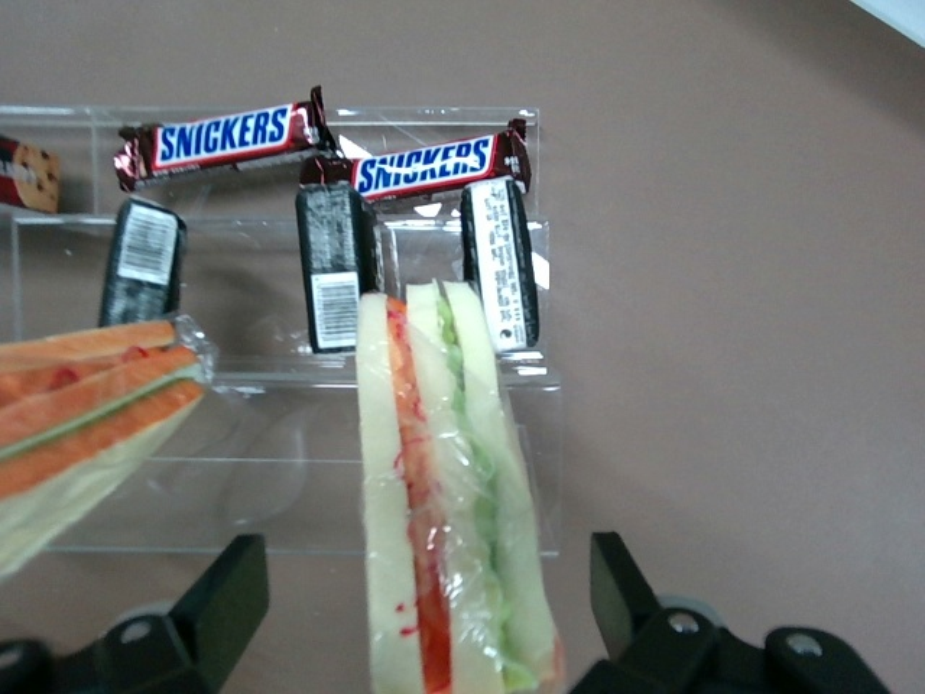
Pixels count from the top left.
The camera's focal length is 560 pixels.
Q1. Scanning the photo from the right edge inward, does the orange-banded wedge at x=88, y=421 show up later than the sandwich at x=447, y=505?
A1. yes

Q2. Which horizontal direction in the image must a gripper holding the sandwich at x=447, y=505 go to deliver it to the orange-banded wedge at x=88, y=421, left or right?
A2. left

